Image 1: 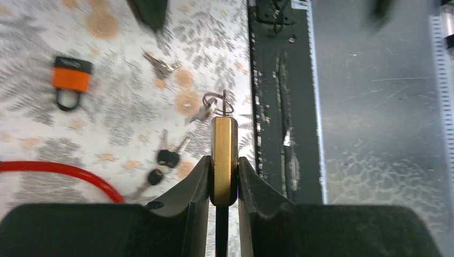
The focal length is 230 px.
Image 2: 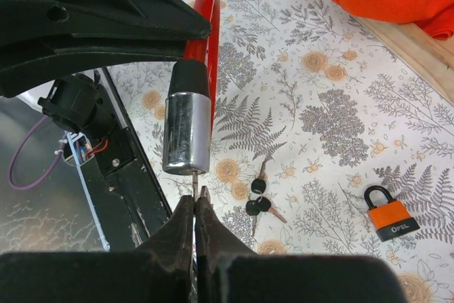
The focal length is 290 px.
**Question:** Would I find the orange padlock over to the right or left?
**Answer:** right

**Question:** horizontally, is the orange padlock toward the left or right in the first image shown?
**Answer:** left

